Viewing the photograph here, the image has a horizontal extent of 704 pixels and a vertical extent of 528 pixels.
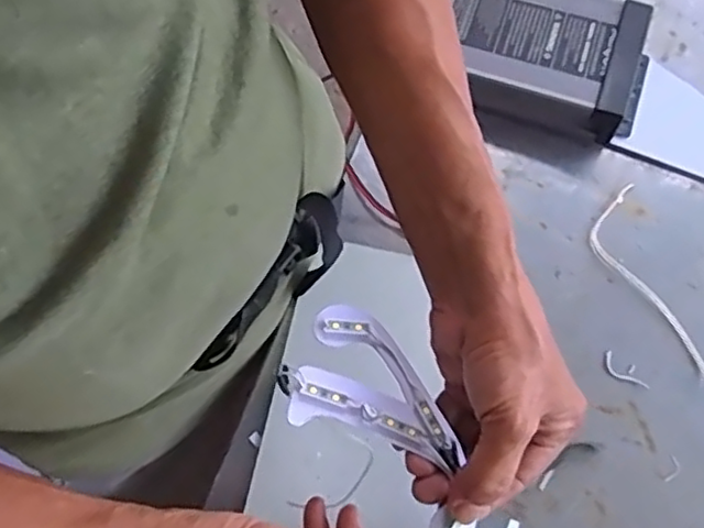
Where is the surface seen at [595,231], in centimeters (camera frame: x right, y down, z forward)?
(19.6, -2.7, 55.3)

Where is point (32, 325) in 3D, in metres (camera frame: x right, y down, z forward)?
(-0.130, 0.024, 0.284)

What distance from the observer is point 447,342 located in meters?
0.37

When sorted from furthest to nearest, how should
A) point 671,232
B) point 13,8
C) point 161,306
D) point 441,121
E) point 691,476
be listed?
point 671,232 > point 691,476 > point 441,121 > point 161,306 > point 13,8

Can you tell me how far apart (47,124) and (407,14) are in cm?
18.7

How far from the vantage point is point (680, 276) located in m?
0.54

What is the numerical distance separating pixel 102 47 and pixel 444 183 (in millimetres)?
178

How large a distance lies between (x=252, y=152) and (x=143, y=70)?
65 millimetres

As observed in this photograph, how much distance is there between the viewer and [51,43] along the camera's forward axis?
0.24 m

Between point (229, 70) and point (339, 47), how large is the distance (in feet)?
0.27

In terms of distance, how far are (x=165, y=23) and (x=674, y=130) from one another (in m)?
0.45

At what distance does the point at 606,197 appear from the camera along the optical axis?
0.56 meters

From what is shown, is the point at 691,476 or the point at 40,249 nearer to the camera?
the point at 40,249

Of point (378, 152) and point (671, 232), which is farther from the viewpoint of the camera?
point (671, 232)

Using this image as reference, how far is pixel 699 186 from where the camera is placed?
562 mm

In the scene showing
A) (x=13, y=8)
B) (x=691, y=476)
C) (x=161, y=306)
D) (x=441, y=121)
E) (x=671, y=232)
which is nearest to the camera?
(x=13, y=8)

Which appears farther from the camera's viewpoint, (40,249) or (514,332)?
(514,332)

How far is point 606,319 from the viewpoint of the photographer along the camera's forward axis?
20.99 inches

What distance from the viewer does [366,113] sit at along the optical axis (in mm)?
383

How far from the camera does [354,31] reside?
14.64 inches

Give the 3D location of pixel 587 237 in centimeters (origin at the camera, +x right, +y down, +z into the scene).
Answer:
(19.0, -2.2, 55.3)

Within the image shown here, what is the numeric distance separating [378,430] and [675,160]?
1.197ft

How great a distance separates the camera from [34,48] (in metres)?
0.24
